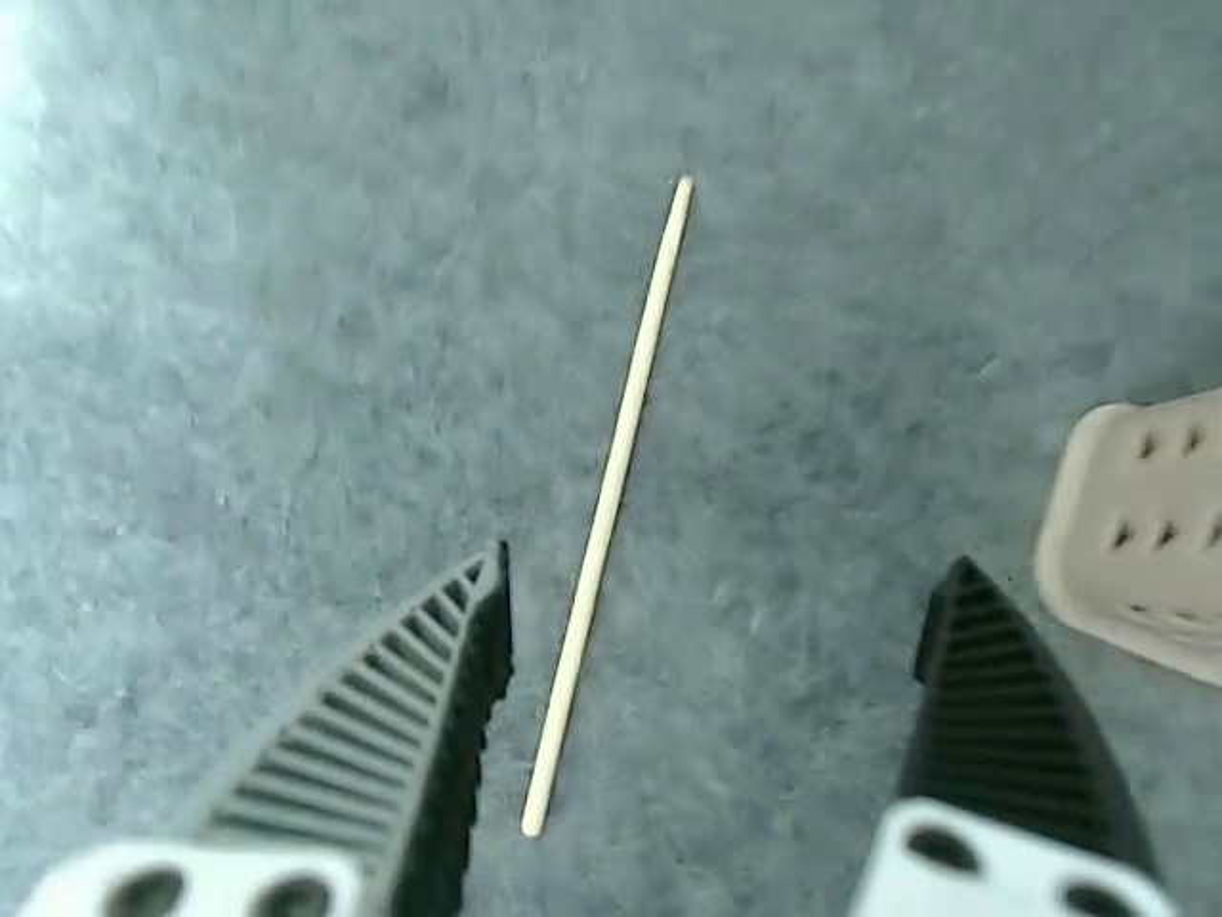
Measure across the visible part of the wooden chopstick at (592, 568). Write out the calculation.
True size ≈ 18.3 cm
Opposite edges: (528, 836), (686, 176)
Size in the image = √((686 - 528)² + (836 - 176)²) = 679 px
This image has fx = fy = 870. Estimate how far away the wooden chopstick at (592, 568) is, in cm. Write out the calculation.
Depth = focal length × true size / size in the image = 870 × 18.3 / 679 = 23.4 cm
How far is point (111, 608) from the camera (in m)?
0.22
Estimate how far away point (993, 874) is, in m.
0.07
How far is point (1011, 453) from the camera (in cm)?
25.2
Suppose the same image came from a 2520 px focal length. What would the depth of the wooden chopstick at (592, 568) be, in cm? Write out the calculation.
Depth = focal length × true size / size in the image = 2520 × 18.3 / 679 = 67.9 cm
